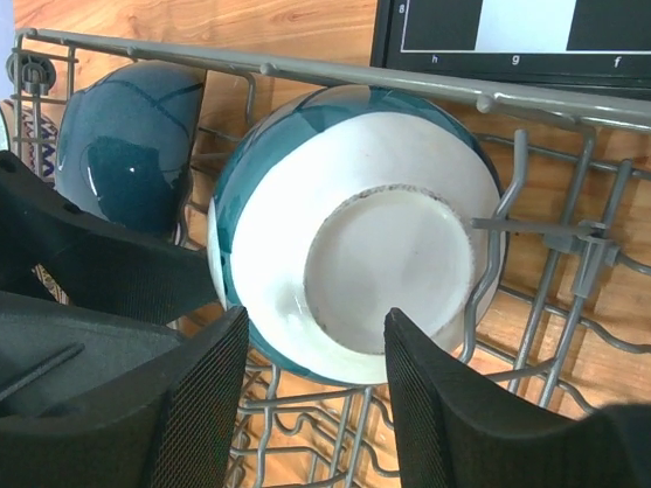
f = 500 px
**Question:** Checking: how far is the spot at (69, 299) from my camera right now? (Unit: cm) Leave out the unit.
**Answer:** 22.1

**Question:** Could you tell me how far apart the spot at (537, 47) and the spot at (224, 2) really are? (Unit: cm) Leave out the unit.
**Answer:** 22.5

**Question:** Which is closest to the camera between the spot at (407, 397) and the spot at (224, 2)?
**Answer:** spot at (407, 397)

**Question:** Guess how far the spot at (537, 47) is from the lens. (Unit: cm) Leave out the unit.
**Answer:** 18.2

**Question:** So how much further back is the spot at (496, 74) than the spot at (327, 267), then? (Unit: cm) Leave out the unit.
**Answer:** 4.1

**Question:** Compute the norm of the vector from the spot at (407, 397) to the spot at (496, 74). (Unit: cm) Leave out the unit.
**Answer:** 14.2

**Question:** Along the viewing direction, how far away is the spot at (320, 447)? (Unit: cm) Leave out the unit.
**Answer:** 31.1

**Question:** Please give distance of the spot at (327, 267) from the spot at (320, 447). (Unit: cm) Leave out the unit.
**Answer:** 19.8

